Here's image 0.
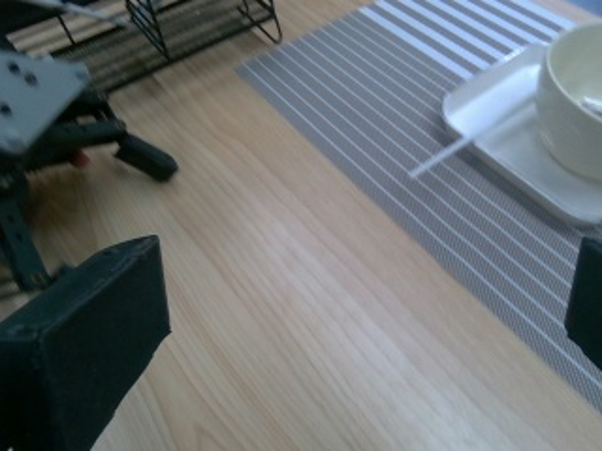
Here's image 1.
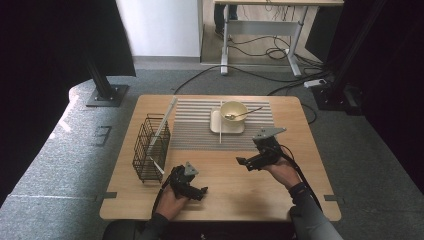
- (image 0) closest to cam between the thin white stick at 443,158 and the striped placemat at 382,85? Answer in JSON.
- {"answer": "thin white stick"}
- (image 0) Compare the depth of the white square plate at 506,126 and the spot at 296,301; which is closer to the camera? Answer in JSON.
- {"answer": "spot at 296,301"}
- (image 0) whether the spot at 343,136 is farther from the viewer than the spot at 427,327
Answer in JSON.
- {"answer": true}
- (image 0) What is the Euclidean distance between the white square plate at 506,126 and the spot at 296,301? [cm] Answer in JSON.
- {"answer_cm": 21.5}
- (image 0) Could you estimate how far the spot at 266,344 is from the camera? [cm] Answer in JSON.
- {"answer_cm": 23.7}
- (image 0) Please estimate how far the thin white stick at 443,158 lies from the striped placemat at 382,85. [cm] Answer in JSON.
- {"answer_cm": 11.2}
